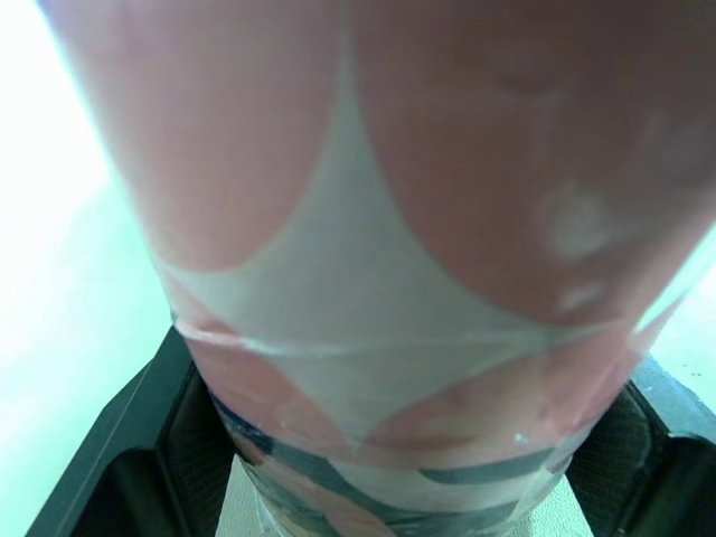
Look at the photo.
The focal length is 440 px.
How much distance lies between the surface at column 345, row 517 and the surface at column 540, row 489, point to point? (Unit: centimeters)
3.2
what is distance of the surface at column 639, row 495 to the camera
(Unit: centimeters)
6.3
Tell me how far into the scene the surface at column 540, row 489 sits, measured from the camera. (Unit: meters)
0.070
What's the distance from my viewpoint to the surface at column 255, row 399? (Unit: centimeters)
6.1
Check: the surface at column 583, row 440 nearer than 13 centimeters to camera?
Yes
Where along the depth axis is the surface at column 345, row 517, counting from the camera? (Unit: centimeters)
6.4
